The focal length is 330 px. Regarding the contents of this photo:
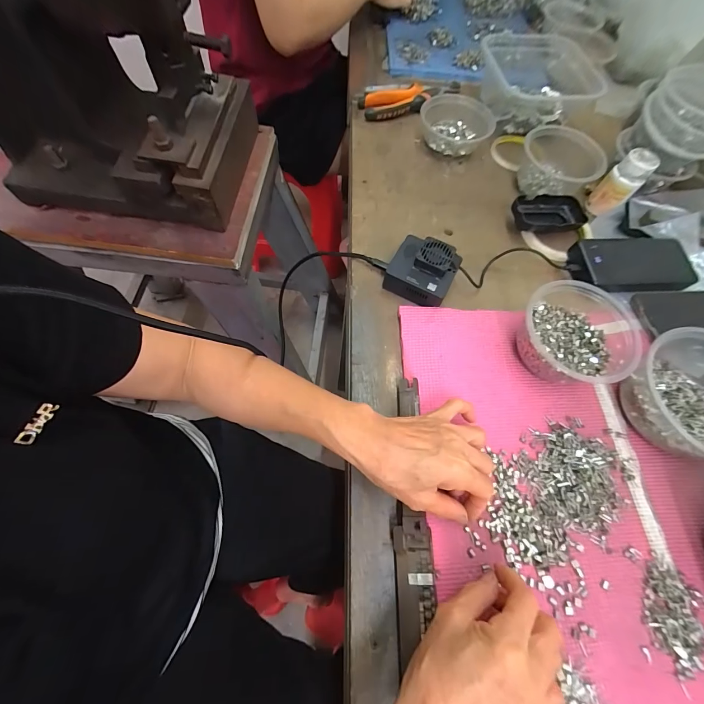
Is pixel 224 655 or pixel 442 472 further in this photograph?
pixel 224 655

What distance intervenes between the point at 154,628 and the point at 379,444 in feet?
0.886

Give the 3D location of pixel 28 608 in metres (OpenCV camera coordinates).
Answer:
(-0.179, 0.142, 0.183)

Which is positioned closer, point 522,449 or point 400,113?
point 522,449

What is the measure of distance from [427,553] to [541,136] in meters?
0.572

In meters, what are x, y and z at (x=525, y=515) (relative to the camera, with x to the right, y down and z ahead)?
(0.164, 0.155, 0.312)

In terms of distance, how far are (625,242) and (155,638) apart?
2.288ft

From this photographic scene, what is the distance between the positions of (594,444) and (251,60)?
1.019 meters

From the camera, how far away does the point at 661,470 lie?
346mm

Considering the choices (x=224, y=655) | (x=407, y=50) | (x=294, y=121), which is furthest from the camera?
(x=294, y=121)

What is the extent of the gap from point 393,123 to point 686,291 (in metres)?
0.494

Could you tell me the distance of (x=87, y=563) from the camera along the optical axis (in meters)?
0.222

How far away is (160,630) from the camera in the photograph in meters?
0.311

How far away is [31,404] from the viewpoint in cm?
18.6

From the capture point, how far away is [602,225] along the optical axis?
493 millimetres

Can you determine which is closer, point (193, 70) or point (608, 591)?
point (608, 591)

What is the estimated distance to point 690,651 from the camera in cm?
27.7

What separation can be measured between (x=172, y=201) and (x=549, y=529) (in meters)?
0.582

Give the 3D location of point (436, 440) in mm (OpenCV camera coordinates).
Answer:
(70, 74, 276)

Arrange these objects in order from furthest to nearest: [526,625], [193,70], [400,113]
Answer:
[400,113] > [193,70] > [526,625]

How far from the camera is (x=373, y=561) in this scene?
303mm

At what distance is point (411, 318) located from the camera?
15.56 inches

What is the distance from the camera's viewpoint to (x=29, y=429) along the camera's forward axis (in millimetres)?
186
